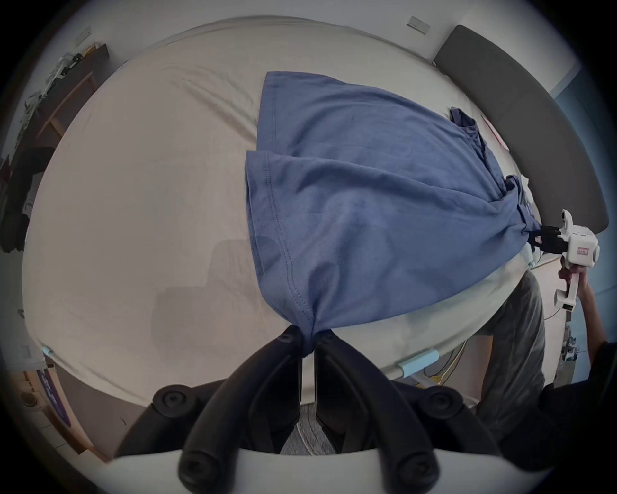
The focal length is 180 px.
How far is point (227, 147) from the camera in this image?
17.2 centimetres

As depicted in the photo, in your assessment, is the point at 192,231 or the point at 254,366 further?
the point at 192,231

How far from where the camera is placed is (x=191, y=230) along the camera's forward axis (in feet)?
0.486

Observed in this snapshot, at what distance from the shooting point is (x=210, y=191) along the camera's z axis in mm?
160

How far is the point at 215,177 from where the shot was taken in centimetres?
16.3

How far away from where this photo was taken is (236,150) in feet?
0.575

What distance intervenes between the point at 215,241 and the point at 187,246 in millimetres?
28

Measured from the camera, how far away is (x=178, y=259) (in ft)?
0.461

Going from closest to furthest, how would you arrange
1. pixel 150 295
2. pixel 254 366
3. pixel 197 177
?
1. pixel 254 366
2. pixel 150 295
3. pixel 197 177

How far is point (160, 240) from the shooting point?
0.451ft

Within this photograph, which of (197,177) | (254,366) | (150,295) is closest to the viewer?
(254,366)

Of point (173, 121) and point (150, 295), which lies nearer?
point (150, 295)

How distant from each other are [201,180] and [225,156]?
0.123 feet

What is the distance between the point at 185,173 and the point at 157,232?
0.069 meters

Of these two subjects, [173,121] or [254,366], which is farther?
[173,121]

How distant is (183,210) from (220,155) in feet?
0.234

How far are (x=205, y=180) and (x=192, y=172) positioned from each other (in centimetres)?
2.1

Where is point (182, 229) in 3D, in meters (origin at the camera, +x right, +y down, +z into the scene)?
(-0.119, -0.018, 0.145)

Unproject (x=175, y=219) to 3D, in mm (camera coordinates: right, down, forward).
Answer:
(-128, -27, 145)

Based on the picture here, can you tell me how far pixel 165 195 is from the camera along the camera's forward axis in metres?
0.146

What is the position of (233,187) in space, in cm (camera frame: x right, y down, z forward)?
(-7.6, -6.1, 16.8)

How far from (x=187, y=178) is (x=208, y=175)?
2.3 cm

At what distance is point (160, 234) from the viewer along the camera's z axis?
0.138m
